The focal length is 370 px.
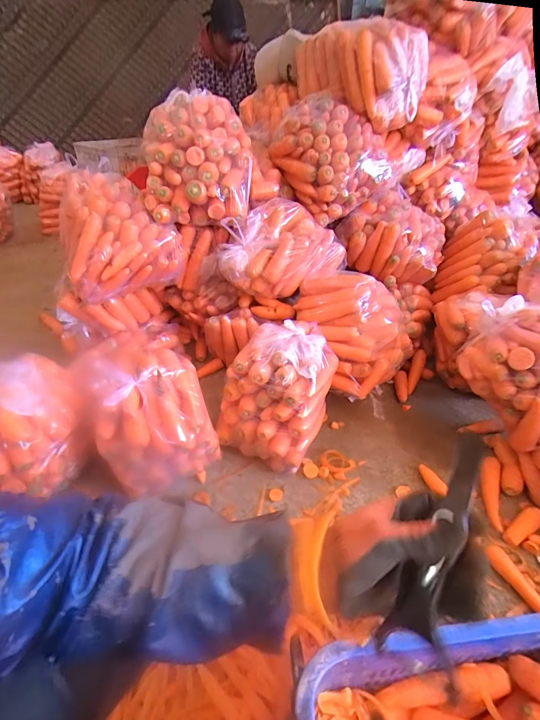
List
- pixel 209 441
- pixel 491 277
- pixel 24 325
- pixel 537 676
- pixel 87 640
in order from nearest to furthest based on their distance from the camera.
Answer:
pixel 87 640 < pixel 537 676 < pixel 209 441 < pixel 491 277 < pixel 24 325

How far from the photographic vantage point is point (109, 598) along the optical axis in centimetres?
28.1

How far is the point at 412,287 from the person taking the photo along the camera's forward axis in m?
1.205

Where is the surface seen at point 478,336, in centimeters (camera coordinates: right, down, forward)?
(47.9, -5.5, 85.4)

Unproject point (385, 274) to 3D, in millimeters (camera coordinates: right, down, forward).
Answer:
(366, -271, 1179)

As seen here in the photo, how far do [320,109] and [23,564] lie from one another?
1.091 metres

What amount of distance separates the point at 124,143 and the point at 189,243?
1.717 m

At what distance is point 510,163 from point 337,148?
2.766 ft

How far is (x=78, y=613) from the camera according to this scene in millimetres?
270

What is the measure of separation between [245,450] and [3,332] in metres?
1.175

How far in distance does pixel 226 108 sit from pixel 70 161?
70.41 inches

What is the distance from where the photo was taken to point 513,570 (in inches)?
31.09

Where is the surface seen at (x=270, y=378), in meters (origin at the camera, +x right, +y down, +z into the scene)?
(0.001, 0.042, 0.857)

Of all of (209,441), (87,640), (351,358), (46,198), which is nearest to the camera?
(87,640)

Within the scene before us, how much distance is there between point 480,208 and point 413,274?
31.1 cm

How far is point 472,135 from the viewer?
1.170 m

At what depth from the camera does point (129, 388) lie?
0.749m

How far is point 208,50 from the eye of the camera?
1471 mm

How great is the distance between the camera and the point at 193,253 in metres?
1.109

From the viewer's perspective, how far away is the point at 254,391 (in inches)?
36.01

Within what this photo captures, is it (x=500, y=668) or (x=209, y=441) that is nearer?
(x=500, y=668)

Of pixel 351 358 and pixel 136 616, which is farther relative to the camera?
pixel 351 358

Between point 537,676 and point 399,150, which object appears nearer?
point 537,676
